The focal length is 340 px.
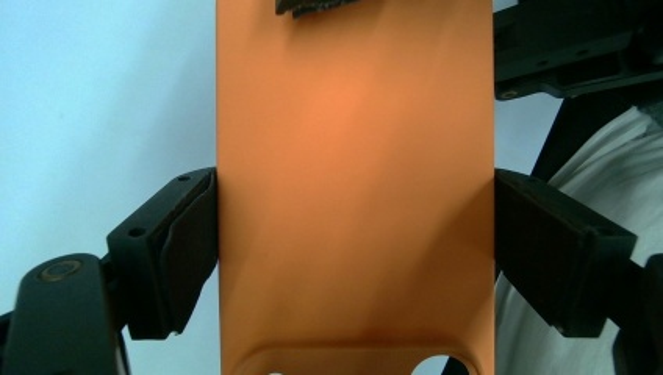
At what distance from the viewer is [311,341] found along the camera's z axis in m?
0.09

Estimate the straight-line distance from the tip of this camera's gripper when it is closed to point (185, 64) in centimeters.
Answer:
13.8

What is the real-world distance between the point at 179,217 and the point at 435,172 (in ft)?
0.20

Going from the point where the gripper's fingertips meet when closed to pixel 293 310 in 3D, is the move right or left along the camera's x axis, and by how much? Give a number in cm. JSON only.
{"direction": "left", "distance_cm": 1.9}

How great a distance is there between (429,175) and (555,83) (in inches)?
2.60

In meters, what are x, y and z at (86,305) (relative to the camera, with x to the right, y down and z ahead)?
(-0.039, 0.019, 0.054)

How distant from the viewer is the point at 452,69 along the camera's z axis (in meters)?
0.09

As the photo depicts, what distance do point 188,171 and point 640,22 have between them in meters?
0.19

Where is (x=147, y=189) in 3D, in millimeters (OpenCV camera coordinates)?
(-102, 1, 188)

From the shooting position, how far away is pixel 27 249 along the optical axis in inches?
7.10

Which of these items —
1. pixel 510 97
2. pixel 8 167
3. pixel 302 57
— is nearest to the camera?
pixel 302 57

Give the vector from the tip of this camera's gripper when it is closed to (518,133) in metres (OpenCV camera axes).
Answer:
(0.110, -0.037, 0.104)

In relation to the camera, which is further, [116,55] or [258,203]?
[116,55]

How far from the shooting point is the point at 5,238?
179 mm

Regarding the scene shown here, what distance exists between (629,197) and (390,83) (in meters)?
0.24

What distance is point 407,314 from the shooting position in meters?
0.09

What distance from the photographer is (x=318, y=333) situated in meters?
0.09

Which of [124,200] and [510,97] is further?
[124,200]

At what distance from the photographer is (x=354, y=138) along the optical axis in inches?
3.33

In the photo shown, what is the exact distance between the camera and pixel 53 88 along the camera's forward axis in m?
0.18

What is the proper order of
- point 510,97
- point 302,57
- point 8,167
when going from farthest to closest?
point 8,167 > point 510,97 > point 302,57

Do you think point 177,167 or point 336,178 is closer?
point 336,178

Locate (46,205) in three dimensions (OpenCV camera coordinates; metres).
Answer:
(-0.153, 0.009, 0.181)

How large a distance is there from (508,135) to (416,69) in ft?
0.52

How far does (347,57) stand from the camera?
8.4cm

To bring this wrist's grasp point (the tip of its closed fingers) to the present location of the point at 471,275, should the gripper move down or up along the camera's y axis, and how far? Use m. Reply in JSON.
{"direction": "down", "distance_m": 0.021}

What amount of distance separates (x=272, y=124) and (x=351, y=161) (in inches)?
0.85
